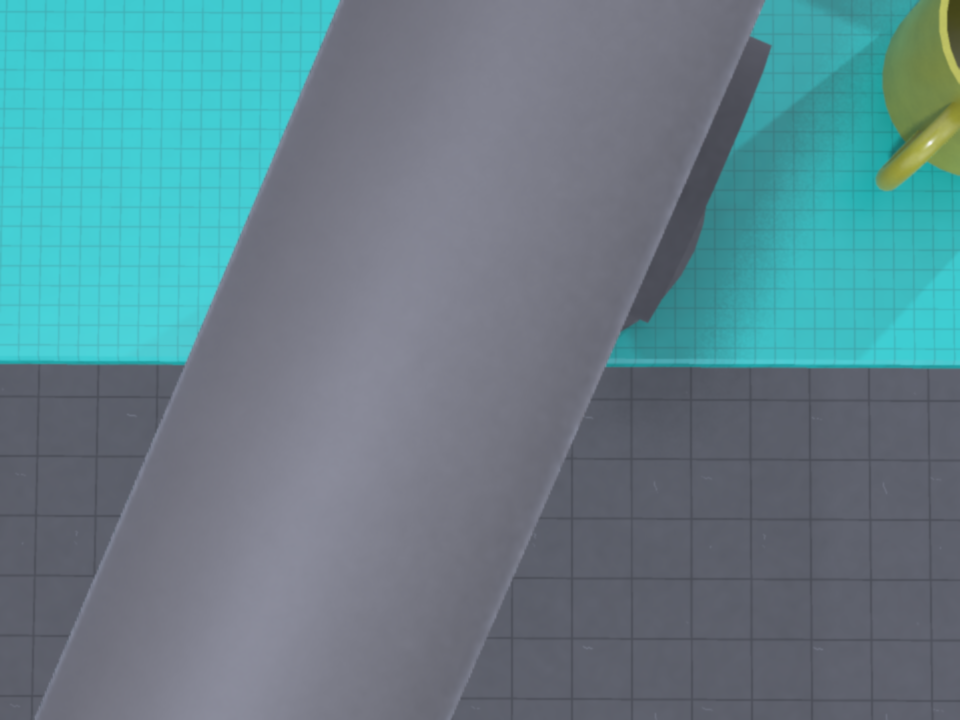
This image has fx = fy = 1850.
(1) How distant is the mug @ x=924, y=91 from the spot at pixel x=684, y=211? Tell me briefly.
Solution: Close to 0.214 meters.
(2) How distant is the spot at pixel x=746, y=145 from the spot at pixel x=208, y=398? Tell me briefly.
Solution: Close to 0.509 meters.
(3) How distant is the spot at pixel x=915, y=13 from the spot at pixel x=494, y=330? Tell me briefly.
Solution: Close to 0.490 meters.
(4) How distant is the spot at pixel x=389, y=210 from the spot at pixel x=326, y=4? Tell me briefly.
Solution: Close to 0.508 meters.
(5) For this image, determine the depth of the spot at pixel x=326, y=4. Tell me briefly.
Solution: Close to 0.845 meters.
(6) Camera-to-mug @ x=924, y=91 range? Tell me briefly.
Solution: 0.778 meters from the camera.
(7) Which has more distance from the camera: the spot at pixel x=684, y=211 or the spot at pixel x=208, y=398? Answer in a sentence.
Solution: I think the spot at pixel x=684, y=211.
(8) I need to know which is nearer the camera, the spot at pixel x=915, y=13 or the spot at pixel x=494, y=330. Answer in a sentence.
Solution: The spot at pixel x=494, y=330 sits closer.
